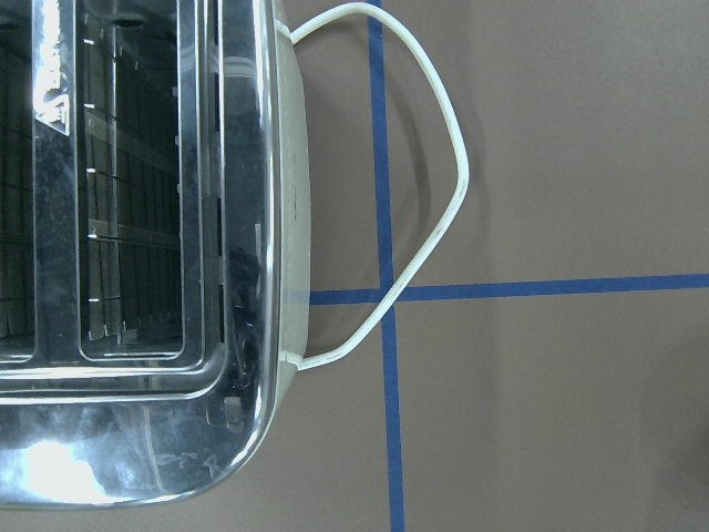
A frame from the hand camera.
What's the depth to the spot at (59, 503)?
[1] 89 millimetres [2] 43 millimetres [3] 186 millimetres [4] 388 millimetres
3
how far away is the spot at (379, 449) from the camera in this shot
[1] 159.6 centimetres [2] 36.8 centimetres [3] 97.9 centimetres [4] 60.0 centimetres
2
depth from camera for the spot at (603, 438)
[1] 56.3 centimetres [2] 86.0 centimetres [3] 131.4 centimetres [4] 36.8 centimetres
4
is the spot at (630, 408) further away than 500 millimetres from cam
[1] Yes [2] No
2
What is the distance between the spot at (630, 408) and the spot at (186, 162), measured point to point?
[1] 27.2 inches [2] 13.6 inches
2
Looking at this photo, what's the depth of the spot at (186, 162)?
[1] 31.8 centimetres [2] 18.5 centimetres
2
